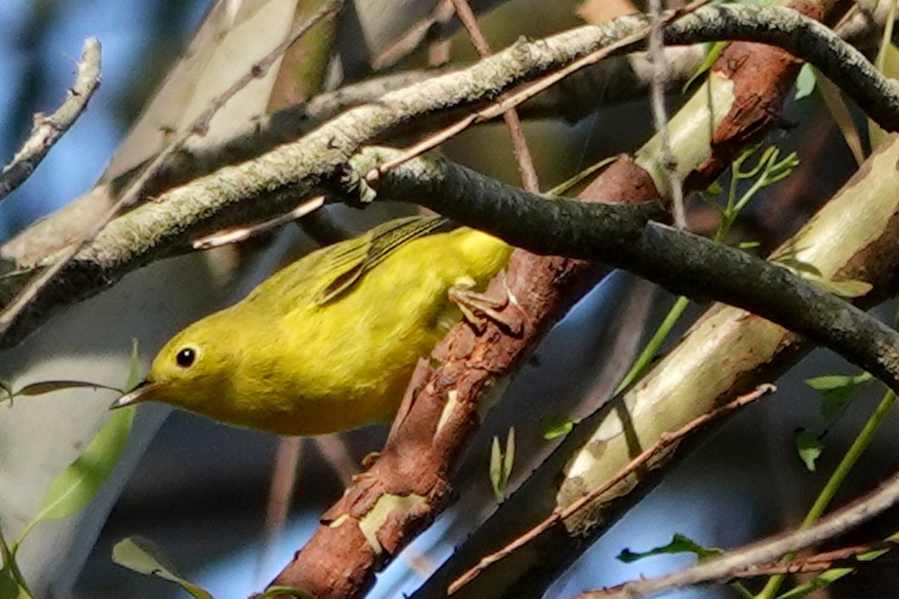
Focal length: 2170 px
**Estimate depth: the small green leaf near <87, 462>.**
Approximately 457 mm

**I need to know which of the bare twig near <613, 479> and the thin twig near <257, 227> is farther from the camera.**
The bare twig

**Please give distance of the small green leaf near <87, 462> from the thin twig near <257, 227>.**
Approximately 89 mm

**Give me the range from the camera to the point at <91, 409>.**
Approximately 593 mm

